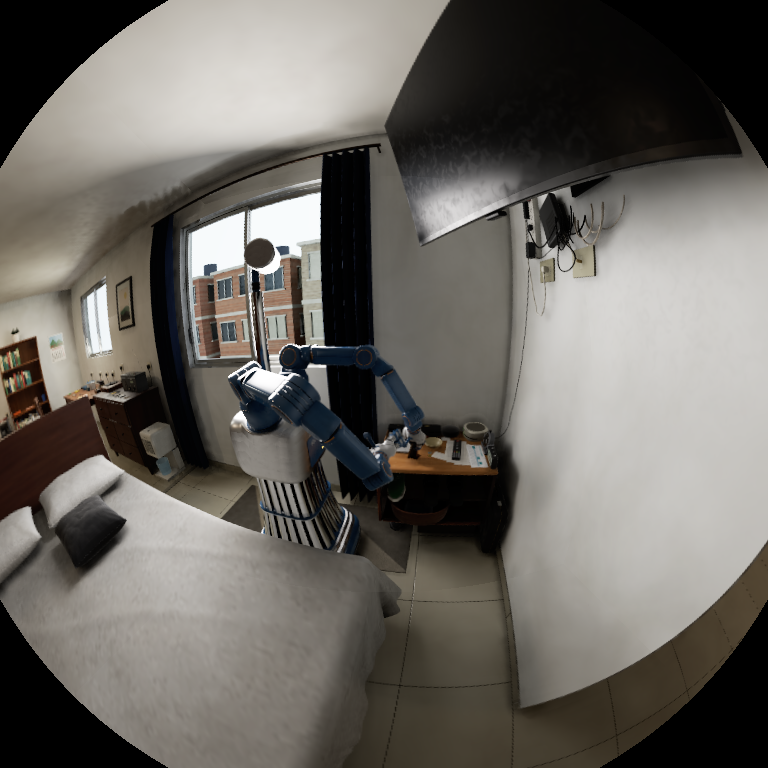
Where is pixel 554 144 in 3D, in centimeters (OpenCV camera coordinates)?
(26.0, -36.5, 22.4)

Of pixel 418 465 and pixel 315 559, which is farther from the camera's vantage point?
pixel 418 465

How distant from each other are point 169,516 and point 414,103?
1774mm

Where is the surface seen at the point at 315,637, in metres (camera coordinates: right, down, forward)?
(-0.181, 0.671, 0.457)

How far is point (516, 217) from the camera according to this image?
3.405 feet

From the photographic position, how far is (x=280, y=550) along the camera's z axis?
75.5cm

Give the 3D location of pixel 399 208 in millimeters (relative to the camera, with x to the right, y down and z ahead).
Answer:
(84, -951, 1220)

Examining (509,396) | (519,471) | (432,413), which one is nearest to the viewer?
(519,471)

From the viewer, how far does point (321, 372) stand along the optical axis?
158.5 centimetres

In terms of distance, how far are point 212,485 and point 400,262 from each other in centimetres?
220.1

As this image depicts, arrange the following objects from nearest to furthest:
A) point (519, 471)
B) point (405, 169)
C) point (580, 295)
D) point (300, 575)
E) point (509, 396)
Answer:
point (580, 295) → point (300, 575) → point (405, 169) → point (519, 471) → point (509, 396)

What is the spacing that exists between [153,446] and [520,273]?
9.520 feet

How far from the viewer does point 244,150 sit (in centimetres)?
101.3

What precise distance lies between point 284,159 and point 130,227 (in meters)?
1.80

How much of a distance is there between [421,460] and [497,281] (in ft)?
3.34

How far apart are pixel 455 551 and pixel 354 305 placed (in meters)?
1.51

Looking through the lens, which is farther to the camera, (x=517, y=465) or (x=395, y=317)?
(x=395, y=317)

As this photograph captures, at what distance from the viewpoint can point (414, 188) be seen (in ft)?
2.36

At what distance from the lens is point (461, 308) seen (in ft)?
4.40

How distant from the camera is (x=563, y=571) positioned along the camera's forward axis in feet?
1.77

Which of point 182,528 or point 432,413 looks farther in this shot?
point 432,413

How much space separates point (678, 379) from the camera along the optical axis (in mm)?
258

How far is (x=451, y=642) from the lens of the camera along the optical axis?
745 mm
